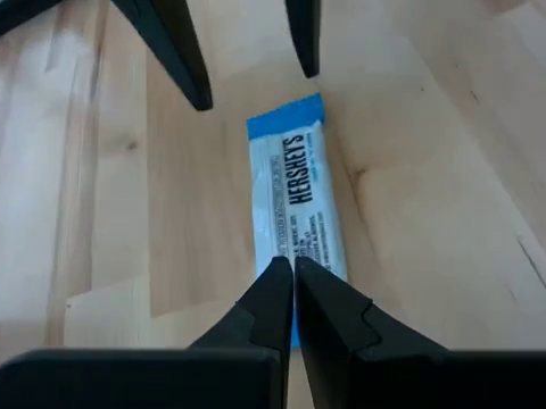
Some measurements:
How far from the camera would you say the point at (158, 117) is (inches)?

7.6 in

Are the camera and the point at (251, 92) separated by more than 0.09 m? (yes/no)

Yes

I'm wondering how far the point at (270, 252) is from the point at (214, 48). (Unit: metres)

0.133 m

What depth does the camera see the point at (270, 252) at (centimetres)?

12.7 cm

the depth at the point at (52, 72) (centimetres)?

25.8 cm

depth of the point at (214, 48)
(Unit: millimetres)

204 mm

